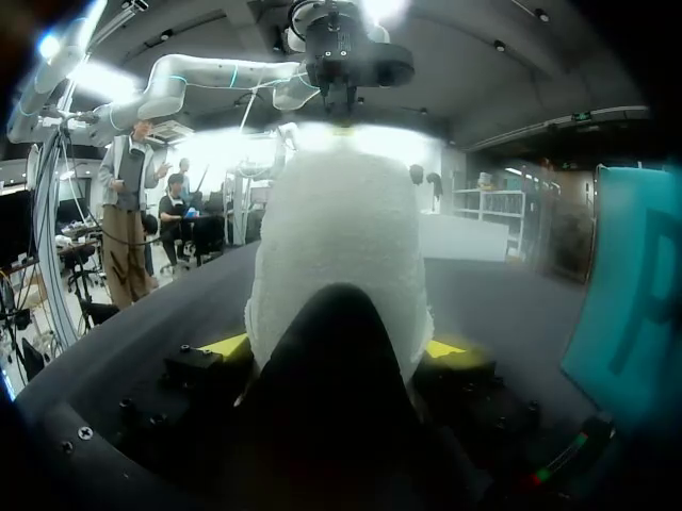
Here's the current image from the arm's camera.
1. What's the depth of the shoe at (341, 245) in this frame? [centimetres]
6.8 cm.
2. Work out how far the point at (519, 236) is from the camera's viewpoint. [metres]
2.564 m.
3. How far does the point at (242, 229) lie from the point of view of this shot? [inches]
84.7 in.
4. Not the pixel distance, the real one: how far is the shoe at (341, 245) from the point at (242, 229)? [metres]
2.299 m.
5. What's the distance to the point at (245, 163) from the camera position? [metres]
1.762 m.
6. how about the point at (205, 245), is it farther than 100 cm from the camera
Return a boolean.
True
